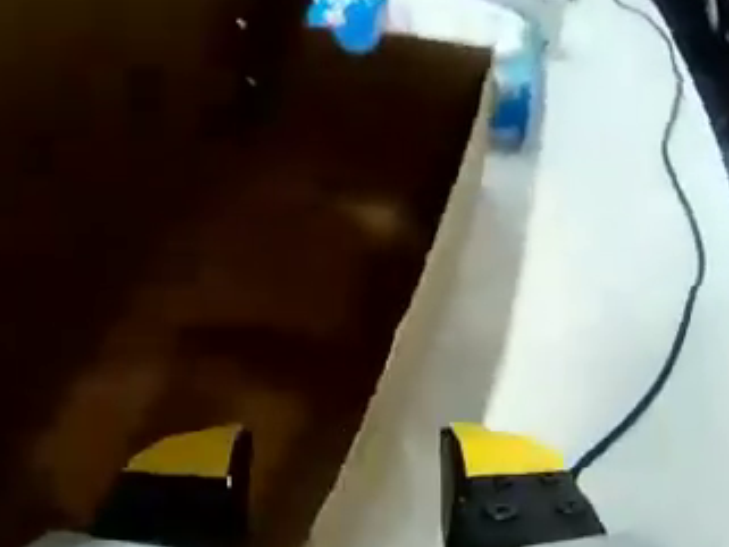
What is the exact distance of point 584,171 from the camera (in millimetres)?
288

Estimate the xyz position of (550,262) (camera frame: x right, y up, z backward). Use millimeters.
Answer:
(101, 4, -246)

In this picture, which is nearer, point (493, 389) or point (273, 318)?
point (493, 389)

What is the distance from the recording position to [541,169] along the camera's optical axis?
0.953ft

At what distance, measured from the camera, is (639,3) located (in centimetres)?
48.8

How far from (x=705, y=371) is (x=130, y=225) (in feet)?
0.98

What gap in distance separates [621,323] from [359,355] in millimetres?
132

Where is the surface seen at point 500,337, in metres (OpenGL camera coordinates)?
(0.065, -0.031, -0.220)

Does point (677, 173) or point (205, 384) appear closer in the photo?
point (205, 384)

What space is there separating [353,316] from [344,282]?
0.069 ft

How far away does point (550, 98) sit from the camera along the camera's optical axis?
342 mm

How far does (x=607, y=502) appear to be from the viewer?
166 mm

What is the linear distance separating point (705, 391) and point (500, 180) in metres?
0.17

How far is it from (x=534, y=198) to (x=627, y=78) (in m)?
0.21

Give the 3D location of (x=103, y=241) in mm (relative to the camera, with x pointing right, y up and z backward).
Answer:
(-123, 13, -202)

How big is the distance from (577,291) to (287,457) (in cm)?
16.3

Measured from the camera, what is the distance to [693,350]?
0.20 metres

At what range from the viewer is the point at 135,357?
0.22 meters

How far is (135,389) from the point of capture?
0.680 ft

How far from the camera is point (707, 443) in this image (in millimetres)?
173

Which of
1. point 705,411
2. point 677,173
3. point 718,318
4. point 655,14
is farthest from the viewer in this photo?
point 655,14

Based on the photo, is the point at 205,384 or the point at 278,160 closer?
the point at 205,384

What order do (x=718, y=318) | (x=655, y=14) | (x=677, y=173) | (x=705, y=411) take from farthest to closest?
(x=655, y=14), (x=677, y=173), (x=718, y=318), (x=705, y=411)
